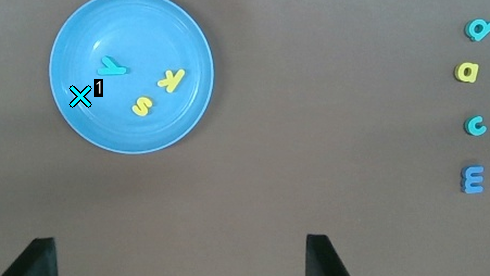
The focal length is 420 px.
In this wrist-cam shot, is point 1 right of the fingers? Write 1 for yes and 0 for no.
0
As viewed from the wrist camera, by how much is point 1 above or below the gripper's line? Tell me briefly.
16 mm up in the tool frame.
